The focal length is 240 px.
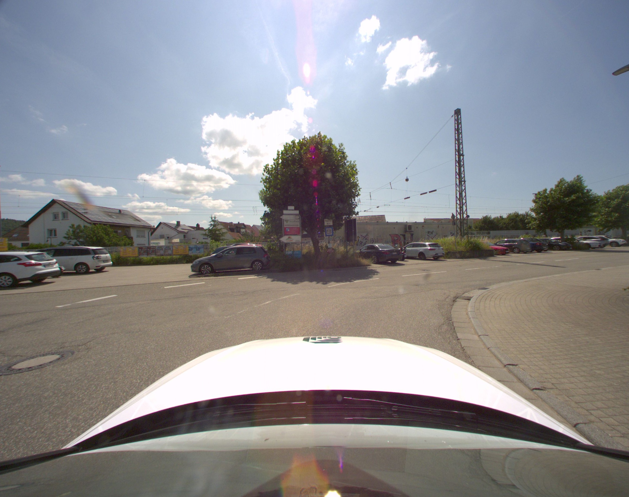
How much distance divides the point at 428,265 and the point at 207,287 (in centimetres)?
1266

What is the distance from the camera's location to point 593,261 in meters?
15.1

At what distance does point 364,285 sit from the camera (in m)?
8.92

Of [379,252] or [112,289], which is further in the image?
[379,252]

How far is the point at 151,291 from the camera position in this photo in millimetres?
8693

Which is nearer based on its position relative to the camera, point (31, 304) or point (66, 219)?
point (31, 304)

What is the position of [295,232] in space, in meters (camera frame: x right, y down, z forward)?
(-1.47, -0.95, 15.07)

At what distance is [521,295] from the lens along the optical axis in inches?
251

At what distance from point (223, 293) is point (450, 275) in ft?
32.0

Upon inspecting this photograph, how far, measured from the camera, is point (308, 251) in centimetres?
1700

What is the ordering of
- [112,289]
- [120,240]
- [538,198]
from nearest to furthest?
[112,289] → [538,198] → [120,240]

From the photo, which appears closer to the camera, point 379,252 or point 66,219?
point 379,252

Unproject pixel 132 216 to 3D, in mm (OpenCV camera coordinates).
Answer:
(-38543, -6241, 48716)

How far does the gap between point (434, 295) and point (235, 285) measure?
7.32 metres

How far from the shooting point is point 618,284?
24.9ft

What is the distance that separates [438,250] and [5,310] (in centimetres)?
2152

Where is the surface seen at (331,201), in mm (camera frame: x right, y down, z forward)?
(774, -2756, 14392)

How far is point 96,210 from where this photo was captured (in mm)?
42799

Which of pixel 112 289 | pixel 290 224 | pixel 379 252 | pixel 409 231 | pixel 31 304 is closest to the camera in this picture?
pixel 31 304

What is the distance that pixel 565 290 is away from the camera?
6.90m

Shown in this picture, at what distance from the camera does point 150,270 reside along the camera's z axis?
15.1 metres

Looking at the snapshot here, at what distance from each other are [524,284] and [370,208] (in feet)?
93.7

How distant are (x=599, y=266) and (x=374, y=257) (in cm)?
1182
